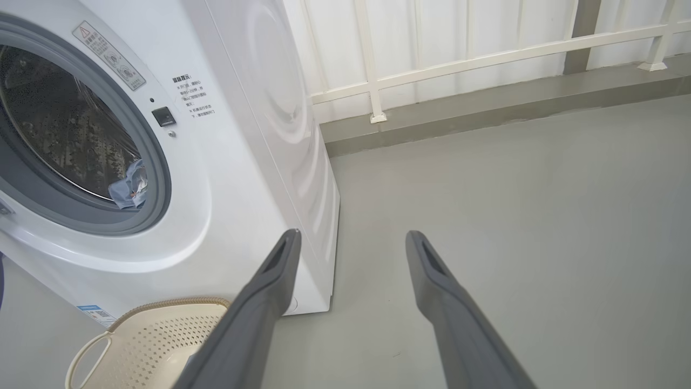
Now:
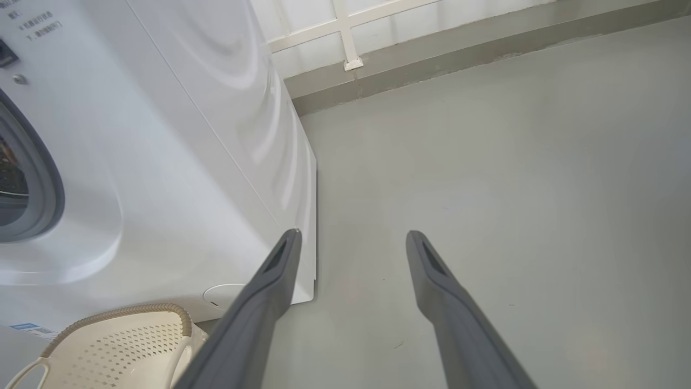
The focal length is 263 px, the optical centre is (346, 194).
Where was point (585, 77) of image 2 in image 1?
[582, 145]
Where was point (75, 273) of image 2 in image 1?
[150, 266]
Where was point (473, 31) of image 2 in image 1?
[486, 97]
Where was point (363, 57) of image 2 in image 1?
[387, 112]
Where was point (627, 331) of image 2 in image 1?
[587, 362]
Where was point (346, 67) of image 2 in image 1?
[372, 120]
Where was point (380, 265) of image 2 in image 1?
[386, 290]
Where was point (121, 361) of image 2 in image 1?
[162, 346]
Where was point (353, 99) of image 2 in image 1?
[376, 146]
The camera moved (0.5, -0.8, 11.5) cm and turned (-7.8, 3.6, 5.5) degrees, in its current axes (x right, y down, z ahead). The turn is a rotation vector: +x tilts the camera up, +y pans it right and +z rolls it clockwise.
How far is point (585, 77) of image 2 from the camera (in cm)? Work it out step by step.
In image 1: (582, 145)
Lens distortion: too large to triangulate
Depth ≈ 70.0 cm
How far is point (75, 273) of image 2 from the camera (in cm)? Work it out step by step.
In image 1: (150, 266)
Lens distortion: too large to triangulate
Depth ≈ 34.5 cm
